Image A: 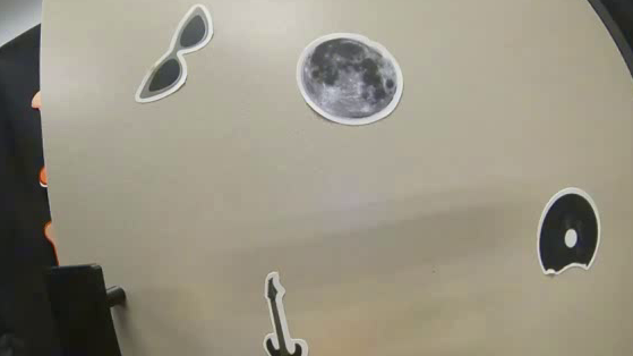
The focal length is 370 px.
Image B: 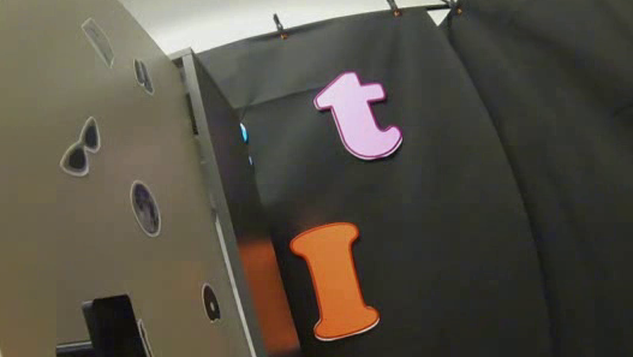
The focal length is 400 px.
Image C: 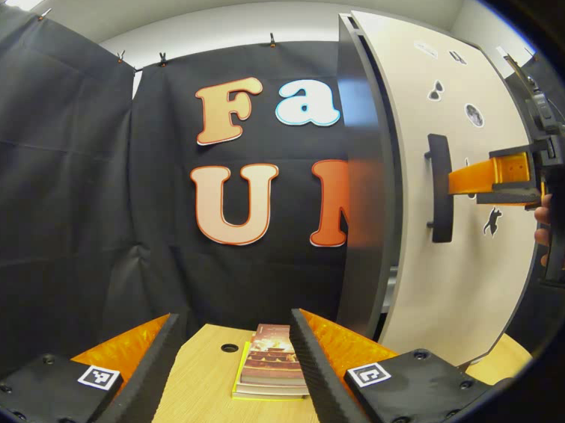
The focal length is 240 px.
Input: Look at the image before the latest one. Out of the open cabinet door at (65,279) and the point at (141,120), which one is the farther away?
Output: That's the point at (141,120).
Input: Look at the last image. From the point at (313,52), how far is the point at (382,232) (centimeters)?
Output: About 94.1 centimeters apart.
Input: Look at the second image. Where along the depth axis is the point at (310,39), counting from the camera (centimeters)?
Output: It's about 111.9 centimeters away.
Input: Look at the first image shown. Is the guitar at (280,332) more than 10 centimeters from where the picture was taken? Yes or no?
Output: Yes.
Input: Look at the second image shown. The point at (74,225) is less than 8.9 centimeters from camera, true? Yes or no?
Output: No.
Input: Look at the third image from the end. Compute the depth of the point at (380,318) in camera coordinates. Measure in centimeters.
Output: It's roughly 13.8 centimeters from the lens.
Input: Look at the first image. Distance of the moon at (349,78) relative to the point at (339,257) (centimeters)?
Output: 8.3 centimeters
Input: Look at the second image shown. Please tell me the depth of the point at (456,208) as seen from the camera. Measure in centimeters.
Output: It's about 92.1 centimeters away.
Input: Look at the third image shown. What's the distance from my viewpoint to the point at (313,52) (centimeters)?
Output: The camera is 82.4 centimeters from the point at (313,52).
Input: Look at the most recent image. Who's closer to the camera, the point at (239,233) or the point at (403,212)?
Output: Looks like the point at (403,212).
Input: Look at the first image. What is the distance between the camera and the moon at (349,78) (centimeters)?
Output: It's about 15.0 centimeters away.
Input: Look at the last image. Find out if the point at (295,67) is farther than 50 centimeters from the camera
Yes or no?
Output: Yes.
